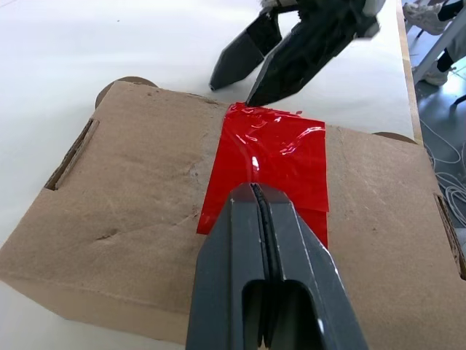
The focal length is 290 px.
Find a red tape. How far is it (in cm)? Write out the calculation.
Location: (281, 145)
Edge pixels: (213, 167), (326, 178)
Size in pixels = √((326 − 213)² + (178 − 167)²) = 114 px
True size ≈ 4.4 cm
Depth = focal length × true size ÷ size in pixels = 290 × 4.4 ÷ 114 = 11.2 cm
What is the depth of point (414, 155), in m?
0.136
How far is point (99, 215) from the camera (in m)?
0.098
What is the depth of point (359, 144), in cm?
13.5
